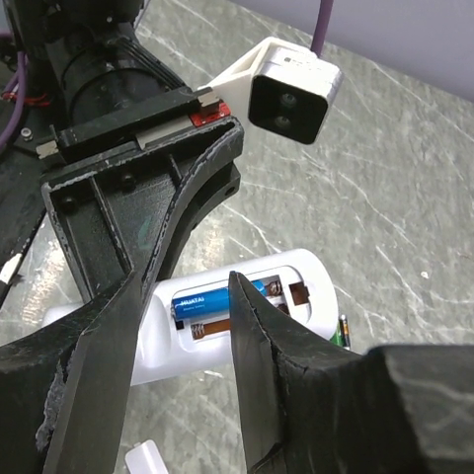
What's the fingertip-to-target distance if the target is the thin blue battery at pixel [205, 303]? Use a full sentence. Measured at the fingertips, my distance to the thin blue battery at pixel [205, 303] is 1.3 in.
